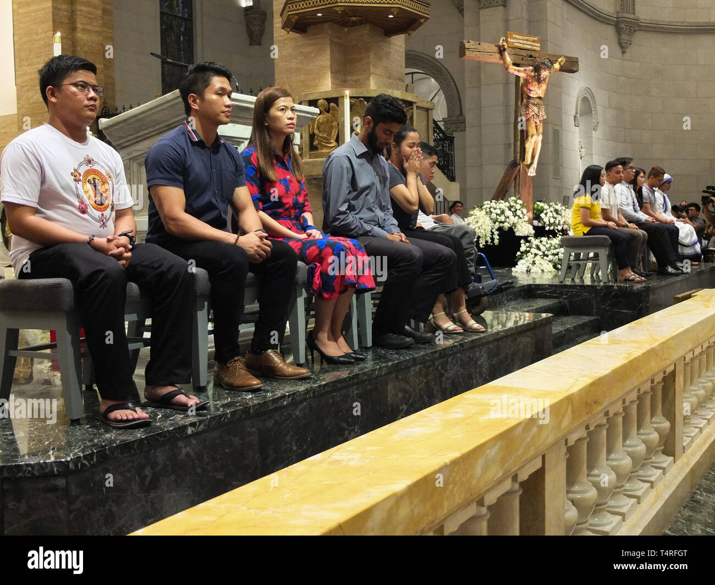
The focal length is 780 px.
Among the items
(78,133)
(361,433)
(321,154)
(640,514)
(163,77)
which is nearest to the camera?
(640,514)

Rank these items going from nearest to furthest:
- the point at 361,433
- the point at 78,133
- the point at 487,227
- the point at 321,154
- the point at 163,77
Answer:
the point at 78,133 → the point at 361,433 → the point at 321,154 → the point at 487,227 → the point at 163,77

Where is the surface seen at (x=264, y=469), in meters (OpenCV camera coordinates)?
(-0.38, 0.73, 3.21)

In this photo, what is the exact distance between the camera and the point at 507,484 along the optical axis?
176 cm

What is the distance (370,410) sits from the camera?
394 centimetres

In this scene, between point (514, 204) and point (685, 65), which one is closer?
point (514, 204)

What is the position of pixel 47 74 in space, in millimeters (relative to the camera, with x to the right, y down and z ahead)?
(-1213, -854, 3059)

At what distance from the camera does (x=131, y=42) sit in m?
15.5

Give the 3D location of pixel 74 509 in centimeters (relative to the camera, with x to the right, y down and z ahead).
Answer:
(-88, 68, 243)

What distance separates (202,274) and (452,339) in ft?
6.92

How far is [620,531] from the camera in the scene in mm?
2375

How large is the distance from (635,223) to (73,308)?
7.81m

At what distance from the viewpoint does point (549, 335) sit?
619cm

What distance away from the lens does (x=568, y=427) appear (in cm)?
204

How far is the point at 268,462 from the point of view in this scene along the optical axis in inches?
127

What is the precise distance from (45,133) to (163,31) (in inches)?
582

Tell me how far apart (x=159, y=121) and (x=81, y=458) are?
256 centimetres

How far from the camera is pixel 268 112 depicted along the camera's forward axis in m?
3.99

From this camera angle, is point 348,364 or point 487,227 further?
point 487,227

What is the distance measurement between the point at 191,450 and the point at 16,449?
593 mm

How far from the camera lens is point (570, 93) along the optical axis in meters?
16.3

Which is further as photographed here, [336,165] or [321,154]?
[321,154]

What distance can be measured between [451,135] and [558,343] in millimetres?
10080
